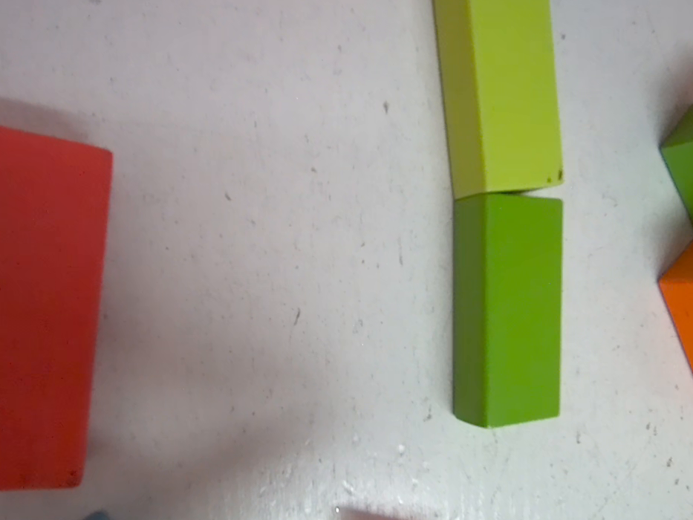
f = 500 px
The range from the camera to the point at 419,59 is 0.146 meters.
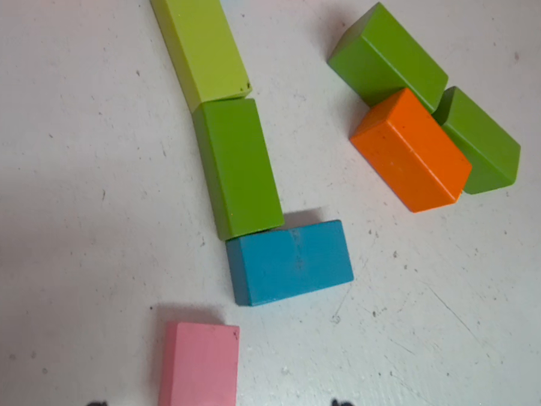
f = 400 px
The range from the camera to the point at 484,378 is 0.259 meters.
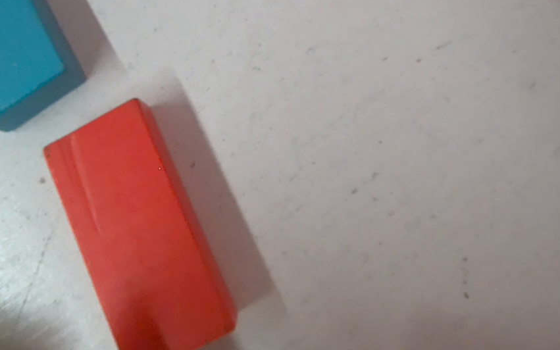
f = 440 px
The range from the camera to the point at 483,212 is 0.129 meters.
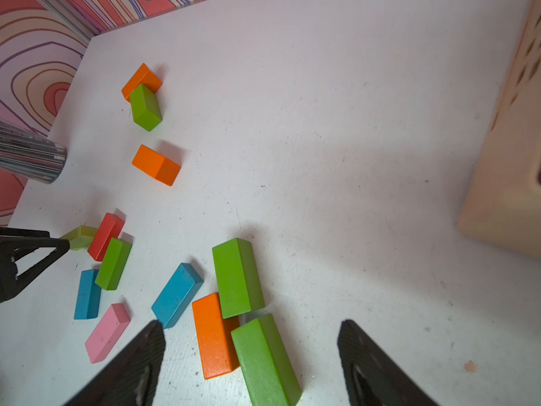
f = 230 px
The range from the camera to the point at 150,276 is 0.274 meters.
